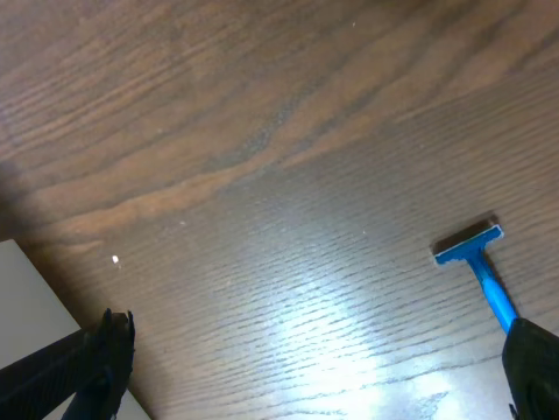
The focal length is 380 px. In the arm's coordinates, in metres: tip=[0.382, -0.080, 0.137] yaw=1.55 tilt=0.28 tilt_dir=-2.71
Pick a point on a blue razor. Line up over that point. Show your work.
Blue razor: at (464, 246)
Going straight down, the gripper lands at: (346, 221)
Gap right in the image ≈ 0.071 m
Gap up in the image ≈ -0.012 m
Image right, in the arm's axes = (cos(yaw), sin(yaw)) = (cos(1.55), sin(1.55)) = (0.021, 1.000)
Image up, in the arm's axes = (-sin(yaw), cos(yaw)) = (-1.000, 0.021)
Move = gap right × image right + gap up × image up = 0.071 × (0.021, 1.000) + (-0.012) × (-1.000, 0.021) = (0.013, 0.071) m
Goal = tip + move = (0.382, -0.080) + (0.013, 0.071) = (0.395, -0.009) m
Distance to move = √(0.013² + 0.071²) = 0.072 m
Lined up before moving (within 0.02 m)? 0.072 ≥ 0.02, so no
